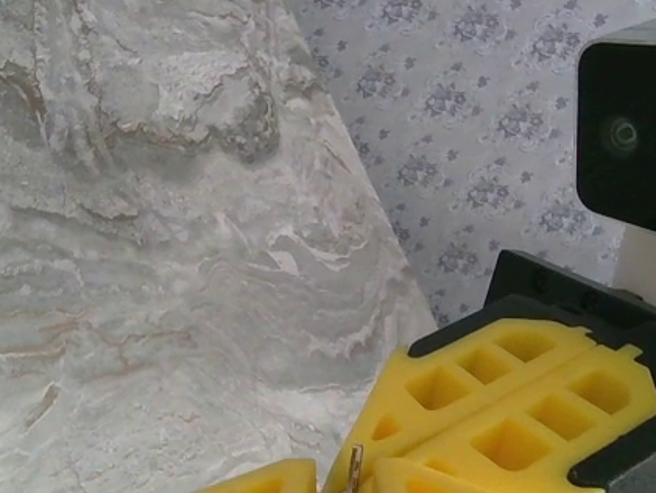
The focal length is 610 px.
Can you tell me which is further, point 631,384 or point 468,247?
point 468,247

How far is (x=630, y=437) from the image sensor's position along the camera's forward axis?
0.10 m

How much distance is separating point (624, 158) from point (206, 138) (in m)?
0.39

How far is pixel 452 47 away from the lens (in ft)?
2.15

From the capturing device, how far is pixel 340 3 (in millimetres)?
696

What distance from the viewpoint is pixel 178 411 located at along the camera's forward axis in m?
0.35

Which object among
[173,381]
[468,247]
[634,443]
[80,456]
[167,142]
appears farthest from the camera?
[468,247]

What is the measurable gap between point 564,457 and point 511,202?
1.916 ft

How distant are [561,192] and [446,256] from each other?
0.14m

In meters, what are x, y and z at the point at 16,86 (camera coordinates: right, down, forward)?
(-0.174, -0.089, 0.340)

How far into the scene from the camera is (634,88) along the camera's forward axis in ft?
0.38

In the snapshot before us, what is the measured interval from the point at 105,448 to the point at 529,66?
1.761 ft

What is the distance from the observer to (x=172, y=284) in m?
0.38

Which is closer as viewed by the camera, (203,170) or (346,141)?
(203,170)

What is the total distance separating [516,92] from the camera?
63.9 centimetres

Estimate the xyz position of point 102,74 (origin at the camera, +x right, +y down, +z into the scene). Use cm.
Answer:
(-14.9, -11.3, 40.3)

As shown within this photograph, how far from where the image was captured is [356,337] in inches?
21.87

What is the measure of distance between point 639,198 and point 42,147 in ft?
1.02

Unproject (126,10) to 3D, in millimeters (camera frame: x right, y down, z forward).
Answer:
(-148, -173, 450)

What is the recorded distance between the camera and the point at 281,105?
601 mm

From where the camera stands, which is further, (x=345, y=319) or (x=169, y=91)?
(x=345, y=319)

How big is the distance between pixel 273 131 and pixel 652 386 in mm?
486

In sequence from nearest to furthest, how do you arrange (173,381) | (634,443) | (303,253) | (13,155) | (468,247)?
1. (634,443)
2. (13,155)
3. (173,381)
4. (303,253)
5. (468,247)
